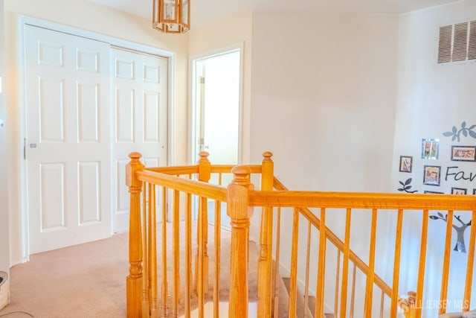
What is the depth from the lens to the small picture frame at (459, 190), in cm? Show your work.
Edges: (451, 190), (467, 191)
Physical size across the view ≈ 14.2 cm
Size in the image = √((467 − 451)² + (191 − 190)²) = 16 px
Focal length ≈ 300 px
Depth = focal length × physical size / size in the image = 300 × 14.2 / 16 = 266.2 cm
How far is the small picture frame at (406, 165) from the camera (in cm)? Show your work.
Edges: (405, 155), (405, 172)
Physical size across the view ≈ 16.8 cm
Size in the image = 172 − 155 = 17 px
Depth = focal length × physical size / size in the image = 300 × 16.8 / 17 = 296.5 cm
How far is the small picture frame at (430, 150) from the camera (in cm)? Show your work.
Edges: (430, 138), (430, 159)
Physical size across the view ≈ 19.9 cm
Size in the image = 159 − 138 = 21 px
Depth = focal length × physical size / size in the image = 300 × 19.9 / 21 = 284.3 cm
